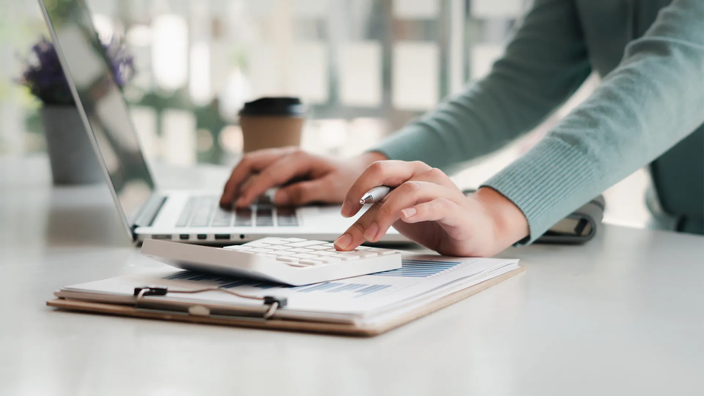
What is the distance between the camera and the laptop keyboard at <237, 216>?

100cm.

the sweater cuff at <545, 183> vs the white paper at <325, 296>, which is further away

The sweater cuff.

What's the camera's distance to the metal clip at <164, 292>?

66cm.

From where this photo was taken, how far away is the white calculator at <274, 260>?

66cm.

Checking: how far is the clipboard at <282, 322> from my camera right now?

63cm.

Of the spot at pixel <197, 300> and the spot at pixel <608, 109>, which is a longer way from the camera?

The spot at pixel <608, 109>.

